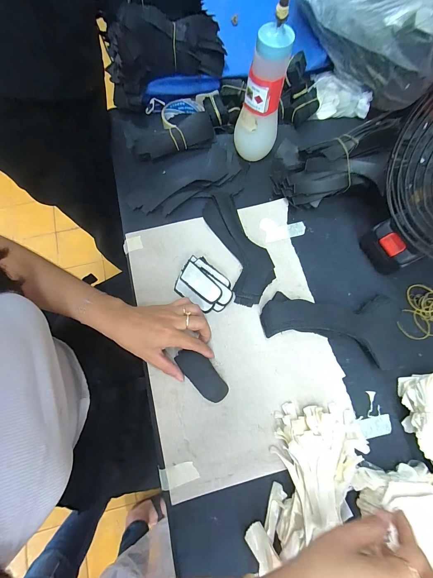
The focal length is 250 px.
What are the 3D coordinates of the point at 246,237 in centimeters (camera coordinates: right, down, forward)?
(4.9, -8.5, 41.5)

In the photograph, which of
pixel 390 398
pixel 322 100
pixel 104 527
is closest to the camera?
pixel 390 398

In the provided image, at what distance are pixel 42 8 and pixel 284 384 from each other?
1.853 feet

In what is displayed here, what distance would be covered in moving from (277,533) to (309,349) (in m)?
0.226

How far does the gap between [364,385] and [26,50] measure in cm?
62.0

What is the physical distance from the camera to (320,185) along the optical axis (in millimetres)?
408

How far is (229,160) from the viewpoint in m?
0.454

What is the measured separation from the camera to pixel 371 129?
394 millimetres

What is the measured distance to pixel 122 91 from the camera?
0.480 meters

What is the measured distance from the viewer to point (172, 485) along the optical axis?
32.4 centimetres

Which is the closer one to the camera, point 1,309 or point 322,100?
point 1,309

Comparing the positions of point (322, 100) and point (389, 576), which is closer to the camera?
point (389, 576)

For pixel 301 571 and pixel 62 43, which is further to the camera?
pixel 62 43

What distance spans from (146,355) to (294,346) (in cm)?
21.4

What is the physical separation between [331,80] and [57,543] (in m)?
1.175

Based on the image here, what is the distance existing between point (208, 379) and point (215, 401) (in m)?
0.033

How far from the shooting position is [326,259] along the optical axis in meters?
0.422

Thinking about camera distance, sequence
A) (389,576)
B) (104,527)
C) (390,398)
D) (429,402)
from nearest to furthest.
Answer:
1. (389,576)
2. (429,402)
3. (390,398)
4. (104,527)

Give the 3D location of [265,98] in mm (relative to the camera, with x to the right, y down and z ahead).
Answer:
(69, -268, 354)

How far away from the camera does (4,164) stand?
42.6 cm

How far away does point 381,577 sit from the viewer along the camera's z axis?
7.68 inches

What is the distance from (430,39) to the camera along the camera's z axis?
424 mm

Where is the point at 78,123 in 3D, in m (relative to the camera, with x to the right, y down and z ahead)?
(-0.210, -0.252, 0.382)
